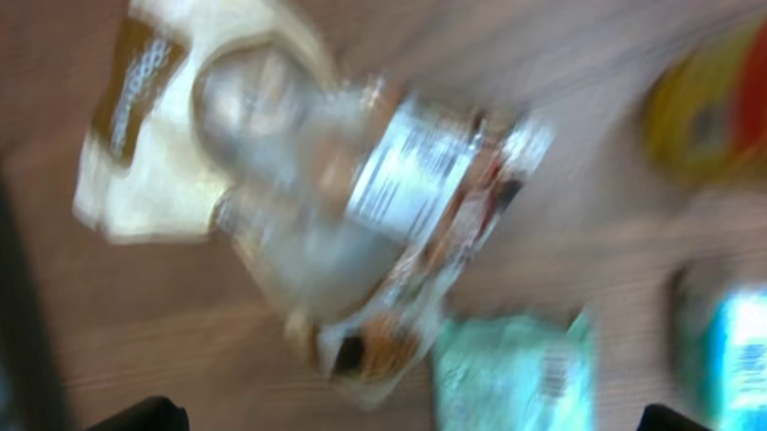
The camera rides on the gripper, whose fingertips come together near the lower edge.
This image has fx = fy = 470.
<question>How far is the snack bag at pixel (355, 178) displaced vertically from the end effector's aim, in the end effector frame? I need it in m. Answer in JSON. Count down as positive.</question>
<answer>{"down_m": -0.012}</answer>
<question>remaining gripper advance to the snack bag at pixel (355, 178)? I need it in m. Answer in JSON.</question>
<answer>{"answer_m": 0.133}</answer>
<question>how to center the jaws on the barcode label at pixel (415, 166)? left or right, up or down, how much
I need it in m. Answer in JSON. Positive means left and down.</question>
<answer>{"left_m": -0.004, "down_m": -0.018}</answer>
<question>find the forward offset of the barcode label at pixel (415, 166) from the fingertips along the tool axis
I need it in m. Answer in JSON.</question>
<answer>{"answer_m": 0.130}</answer>
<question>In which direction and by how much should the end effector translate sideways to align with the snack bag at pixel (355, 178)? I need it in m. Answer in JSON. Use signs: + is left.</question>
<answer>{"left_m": 0.023}</answer>
